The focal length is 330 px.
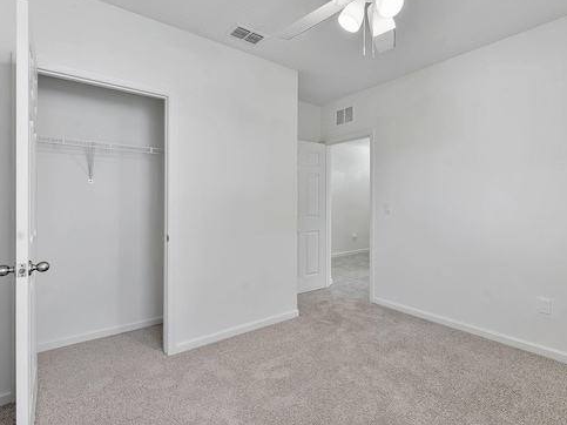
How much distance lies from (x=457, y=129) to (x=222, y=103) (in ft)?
7.24

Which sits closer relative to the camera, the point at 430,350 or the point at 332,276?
the point at 430,350

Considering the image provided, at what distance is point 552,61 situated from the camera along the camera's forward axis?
2.33m

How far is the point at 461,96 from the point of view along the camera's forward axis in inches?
115

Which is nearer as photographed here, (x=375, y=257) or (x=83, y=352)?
(x=83, y=352)

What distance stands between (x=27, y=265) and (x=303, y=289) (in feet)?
10.5

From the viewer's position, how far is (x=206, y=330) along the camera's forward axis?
292 cm

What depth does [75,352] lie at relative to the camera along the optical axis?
110 inches

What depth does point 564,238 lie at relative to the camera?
91.8 inches

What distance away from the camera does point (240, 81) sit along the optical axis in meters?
3.03

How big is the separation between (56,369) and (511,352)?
341 cm

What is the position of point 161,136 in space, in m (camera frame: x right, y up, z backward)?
(-1.19, 0.75, -3.33)

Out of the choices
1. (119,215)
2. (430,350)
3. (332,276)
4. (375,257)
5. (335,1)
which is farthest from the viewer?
(332,276)

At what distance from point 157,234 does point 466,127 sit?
3144 mm

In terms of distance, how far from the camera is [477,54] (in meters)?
2.79

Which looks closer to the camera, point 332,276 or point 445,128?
point 445,128

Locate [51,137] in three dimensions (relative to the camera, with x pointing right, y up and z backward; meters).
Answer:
(-1.82, 0.60, -2.74)

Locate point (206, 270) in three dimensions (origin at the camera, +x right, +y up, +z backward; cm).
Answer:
(-65, -49, -291)

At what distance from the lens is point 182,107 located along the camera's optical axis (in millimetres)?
2735

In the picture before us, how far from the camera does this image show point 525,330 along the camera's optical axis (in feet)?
8.45

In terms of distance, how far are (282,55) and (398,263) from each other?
2.47 m

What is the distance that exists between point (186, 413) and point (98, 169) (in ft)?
7.03

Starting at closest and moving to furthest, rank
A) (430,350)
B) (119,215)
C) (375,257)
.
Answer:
1. (430,350)
2. (119,215)
3. (375,257)
